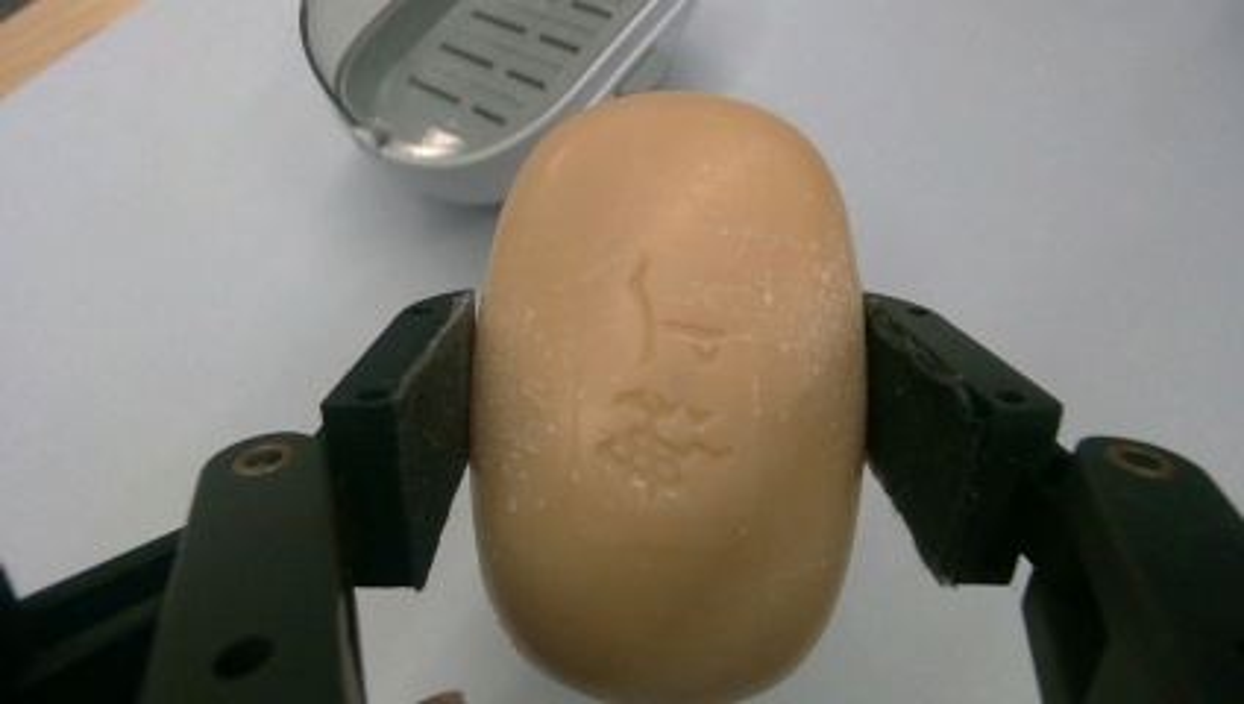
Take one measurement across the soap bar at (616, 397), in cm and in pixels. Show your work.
Real size ≈ 5.4 cm
Opposite edges: (473, 397), (864, 397)
Size in the image = 864 − 473 = 391 px
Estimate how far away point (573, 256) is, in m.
0.082
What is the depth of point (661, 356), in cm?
7.6
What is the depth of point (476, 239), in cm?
21.9
